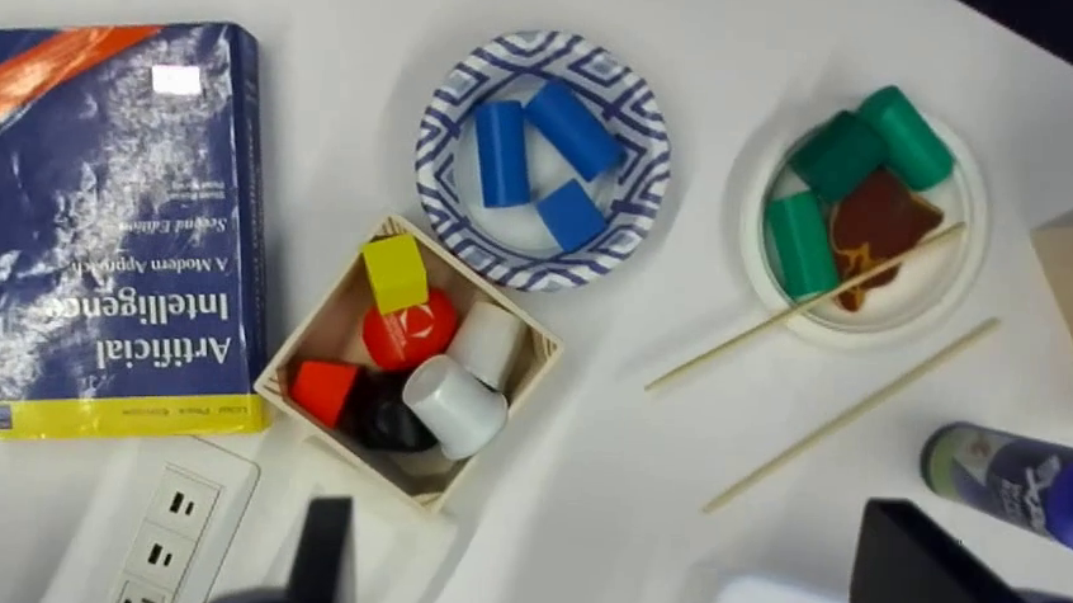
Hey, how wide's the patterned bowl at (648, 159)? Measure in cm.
15.2 centimeters or so.

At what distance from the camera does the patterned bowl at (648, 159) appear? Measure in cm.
About 56.0 centimeters.

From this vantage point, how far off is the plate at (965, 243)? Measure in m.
It's roughly 0.579 meters from the lens.

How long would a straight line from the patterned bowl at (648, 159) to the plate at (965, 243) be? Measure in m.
approx 0.208 meters

